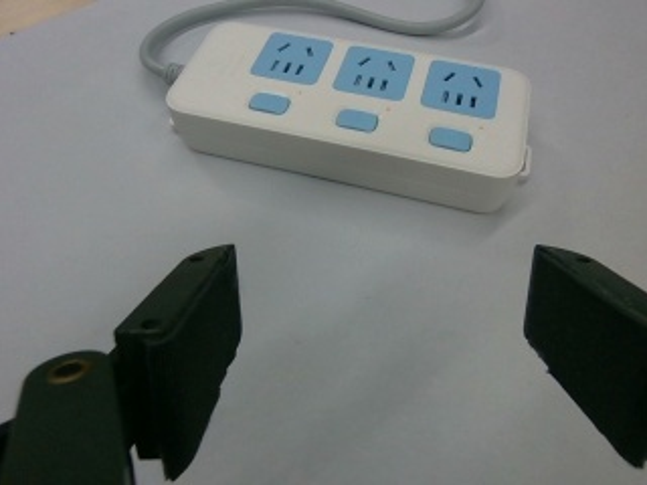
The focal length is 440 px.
Q: please estimate depth for the power strip at x=348, y=112
[1] 293 millimeters [2] 135 millimeters [3] 431 millimeters [4] 199 millimeters
A: 4
Q: Between the spot at x=348, y=332 and the spot at x=565, y=192, what's closest to the camera?
[1] the spot at x=565, y=192 [2] the spot at x=348, y=332
A: 2
Q: Which one is more in the foreground, the spot at x=330, y=447 or the spot at x=229, y=73?
[1] the spot at x=229, y=73 [2] the spot at x=330, y=447
A: 2
Q: If I'm looking through this camera, how far away is the spot at x=484, y=69?
[1] 103 millimeters [2] 298 millimeters [3] 147 millimeters [4] 209 millimeters
A: 4
Q: Give me the range from the camera to the spot at x=379, y=277.
[1] 189 millimeters [2] 377 millimeters
A: 1
